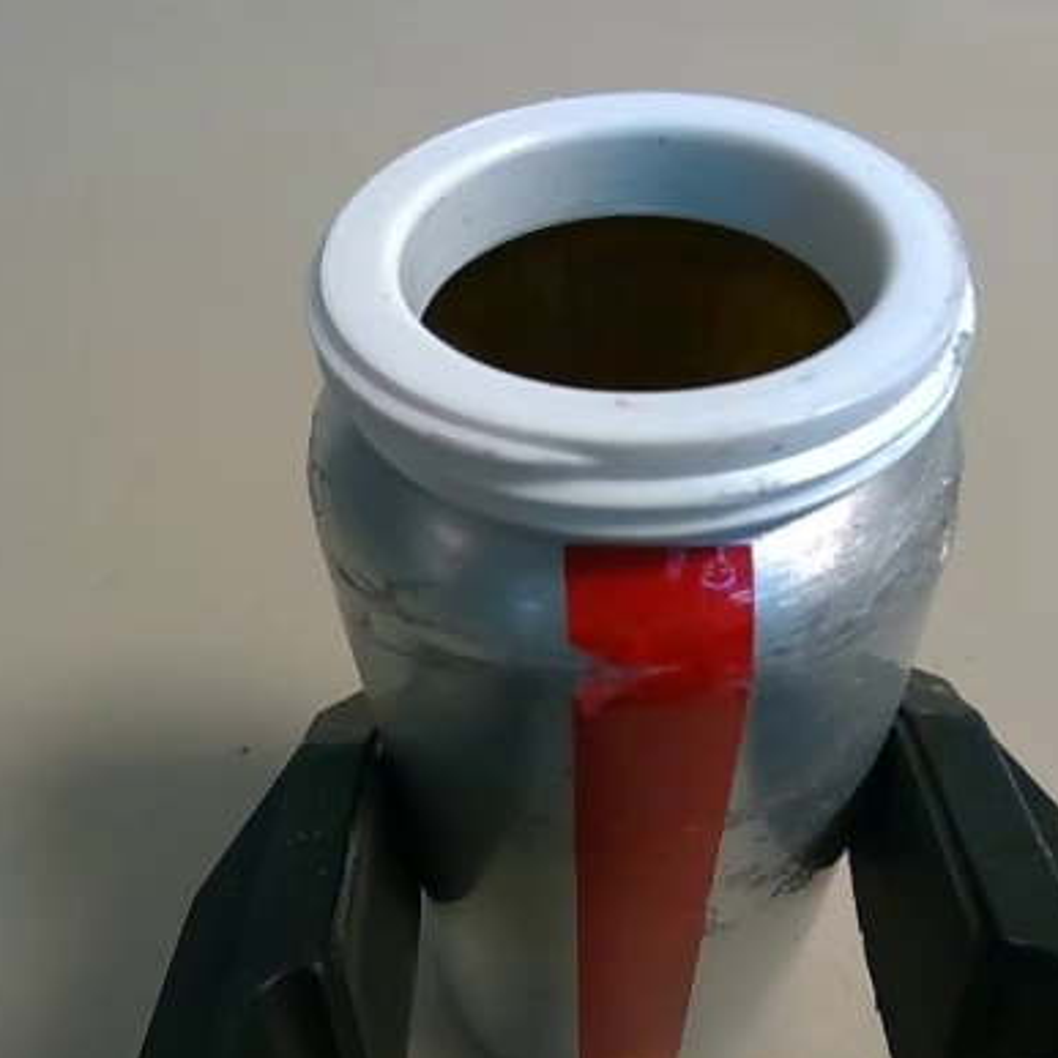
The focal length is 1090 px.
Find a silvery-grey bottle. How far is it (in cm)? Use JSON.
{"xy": [643, 340], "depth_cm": 9.7}
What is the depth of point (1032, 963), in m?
0.08
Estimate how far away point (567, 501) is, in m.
0.07
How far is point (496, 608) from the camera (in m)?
0.07
